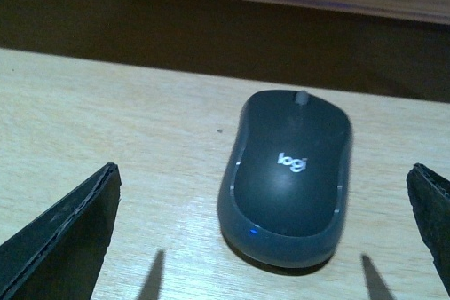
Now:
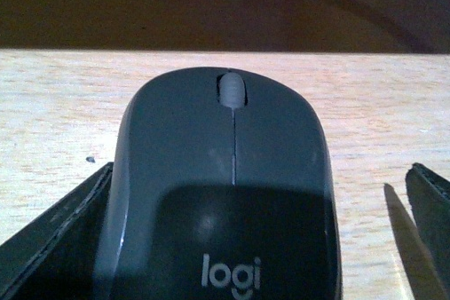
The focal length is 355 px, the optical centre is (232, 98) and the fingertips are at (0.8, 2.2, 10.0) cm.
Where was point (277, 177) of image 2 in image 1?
[320, 133]
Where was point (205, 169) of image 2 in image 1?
[284, 124]
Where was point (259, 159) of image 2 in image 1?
[313, 125]
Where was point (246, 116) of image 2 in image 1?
[308, 108]
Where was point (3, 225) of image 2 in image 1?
[176, 153]
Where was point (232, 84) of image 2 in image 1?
[301, 95]
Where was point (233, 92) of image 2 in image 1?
[302, 99]
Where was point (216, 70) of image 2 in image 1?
[294, 91]
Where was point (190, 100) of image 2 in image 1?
[279, 100]
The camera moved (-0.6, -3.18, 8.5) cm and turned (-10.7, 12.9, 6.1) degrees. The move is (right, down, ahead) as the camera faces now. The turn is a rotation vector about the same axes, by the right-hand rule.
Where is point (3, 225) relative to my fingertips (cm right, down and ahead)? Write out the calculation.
Match in image 1: (176, 153)
Lens distortion: small
Without the rotation = (176, 153) rotated by (10.7, -12.9, -6.1) degrees = (94, 98)
Shift in y = 98 - 225 = -127 px
Pixels from centre = 98 - 98 = 0 px
Depth = (focal length * move down - pixels from centre * move ahead) / shift = (355 * (-3.18) - 0 * 8.5) / (-127) = (-1128.9 - 0) / (-127) = -1128.9 / (-127) = 8.9 cm
Right of the camera = (x - centre x) * depth / focal length = (3 - 232) * 8.9 / 355 = -5.7 cm
Down from the camera = (y - centre y) * depth / focal length = (225 - 98) * 8.9 / 355 = 3.2 cm
Offset = (right, down, depth) - fingertips = (-5.7, 3.2, 8.9) - (0.8, 2.2, 10.0) = (-6.5, 1.0, -1.1) cm
Between the fingers? no
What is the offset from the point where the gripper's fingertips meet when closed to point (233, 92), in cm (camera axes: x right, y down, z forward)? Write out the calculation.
Match in image 1: (302, 99)
Lens distortion: small
Without the rotation = (302, 99) rotated by (10.7, -12.9, -6.1) degrees = (218, 29)
Shift in y = 29 - 92 = -63 px
Pixels from centre = 29 - 98 = -69 px
Depth = (focal length * move down - pixels from centre * move ahead) / shift = (355 * (-3.18) - (-69) * 8.5) / (-63) = (-1128.9 - (-586.5)) / (-63) = -542.4 / (-63) = 8.6 cm
Right of the camera = (x - centre x) * depth / focal length = (233 - 232) * 8.6 / 355 = 0.0 cm
Down from the camera = (y - centre y) * depth / focal length = (92 - 98) * 8.6 / 355 = -0.1 cm
Offset = (right, down, depth) - fingertips = (0.0, -0.1, 8.6) - (0.8, 2.2, 10.0) = (-0.8, -2.3, -1.4) cm
Between the fingers? no
